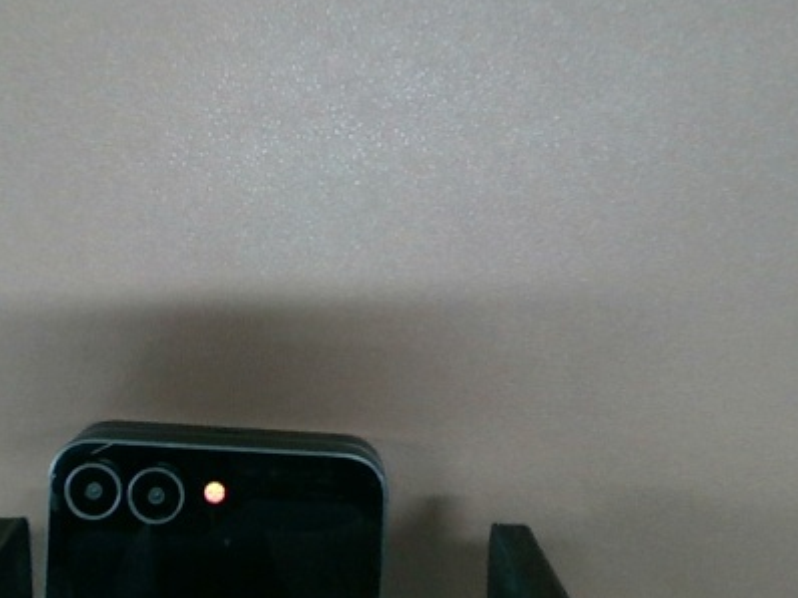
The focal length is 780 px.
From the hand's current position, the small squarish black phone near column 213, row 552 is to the left.
